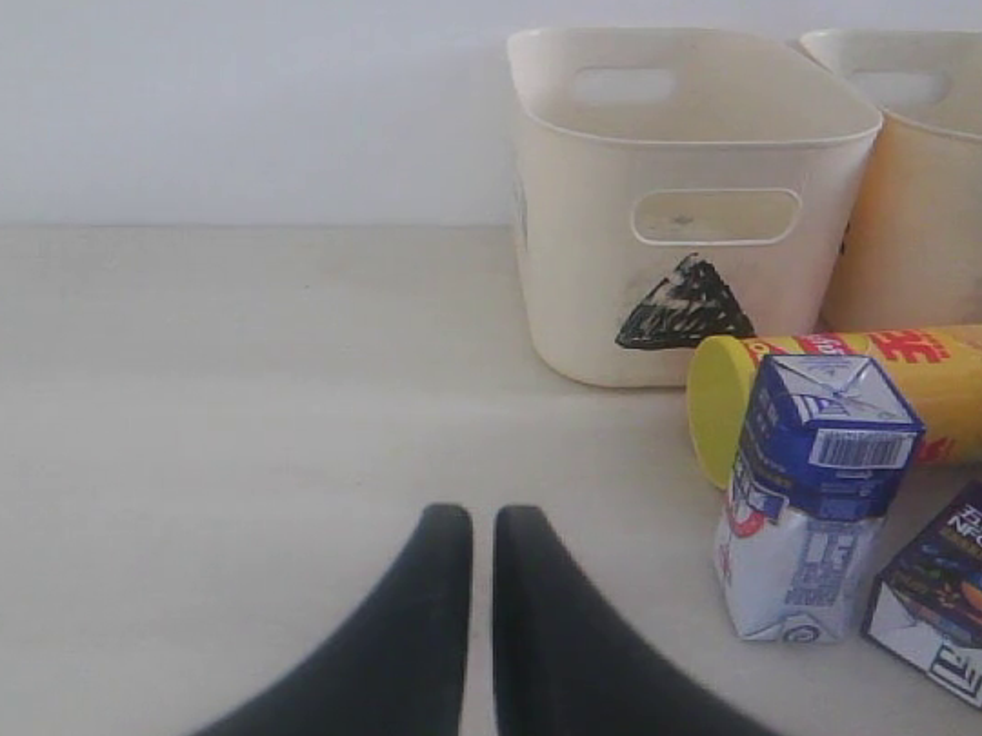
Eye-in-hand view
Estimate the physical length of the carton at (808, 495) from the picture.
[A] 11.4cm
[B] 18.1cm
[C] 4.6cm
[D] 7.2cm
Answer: A
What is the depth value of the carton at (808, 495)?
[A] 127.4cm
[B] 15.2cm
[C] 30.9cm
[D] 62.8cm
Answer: C
